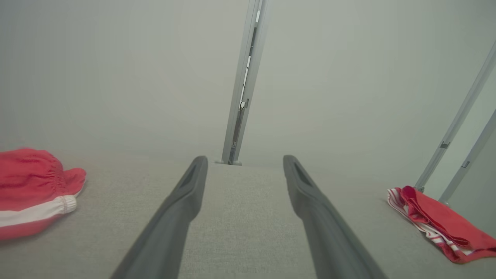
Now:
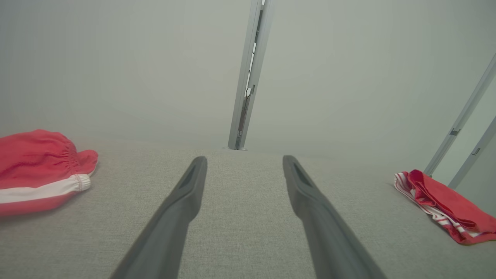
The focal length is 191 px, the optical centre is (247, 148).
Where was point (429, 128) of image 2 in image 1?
[420, 141]
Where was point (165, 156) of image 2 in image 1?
[156, 173]
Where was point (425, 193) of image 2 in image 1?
[418, 209]
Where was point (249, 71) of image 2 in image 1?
[243, 85]
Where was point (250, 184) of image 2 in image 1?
[243, 203]
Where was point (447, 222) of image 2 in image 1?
[440, 240]
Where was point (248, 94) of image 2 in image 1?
[242, 106]
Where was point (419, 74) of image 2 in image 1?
[409, 89]
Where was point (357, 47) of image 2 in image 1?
[349, 63]
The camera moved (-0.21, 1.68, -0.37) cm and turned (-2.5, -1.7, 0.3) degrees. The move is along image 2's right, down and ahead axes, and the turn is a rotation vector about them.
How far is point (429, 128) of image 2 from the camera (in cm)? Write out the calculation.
In image 1: (420, 141)
Lens distortion: too large to triangulate
Depth by eye ≈ 86.7 cm
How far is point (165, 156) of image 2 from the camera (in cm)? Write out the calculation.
In image 1: (156, 173)
Lens distortion: small
Without the rotation = (156, 173) rotated by (2.5, 1.7, -0.3) degrees = (163, 165)
Parallax in y = 165 − 156 = 9 px, too small to triangulate
Depth by eye ≈ 37.9 cm
